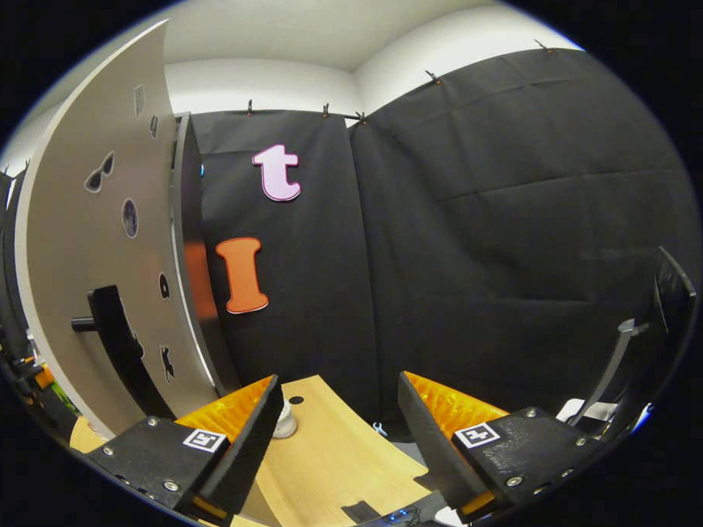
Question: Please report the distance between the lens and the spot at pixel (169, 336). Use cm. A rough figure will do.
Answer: about 26 cm

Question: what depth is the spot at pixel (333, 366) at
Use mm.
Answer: about 1064 mm

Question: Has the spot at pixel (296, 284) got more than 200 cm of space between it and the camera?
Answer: nope

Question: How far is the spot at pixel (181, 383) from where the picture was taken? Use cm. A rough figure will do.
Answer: about 24 cm

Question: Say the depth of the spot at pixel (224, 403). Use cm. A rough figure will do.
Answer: about 10 cm

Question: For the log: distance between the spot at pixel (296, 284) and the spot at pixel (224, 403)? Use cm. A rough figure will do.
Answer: about 92 cm

